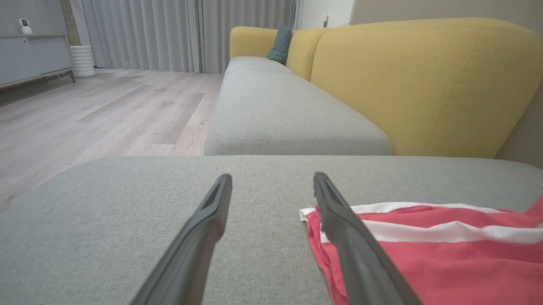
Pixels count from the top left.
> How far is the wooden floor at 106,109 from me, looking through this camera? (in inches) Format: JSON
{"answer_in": 62.0}
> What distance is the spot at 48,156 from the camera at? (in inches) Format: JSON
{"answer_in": 38.1}
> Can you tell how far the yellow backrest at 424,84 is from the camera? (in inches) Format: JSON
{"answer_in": 22.4}
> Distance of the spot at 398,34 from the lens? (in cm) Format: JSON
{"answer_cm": 69.1}
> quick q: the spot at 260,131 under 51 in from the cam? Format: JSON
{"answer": true}
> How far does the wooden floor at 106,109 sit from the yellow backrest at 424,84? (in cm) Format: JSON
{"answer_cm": 199.6}
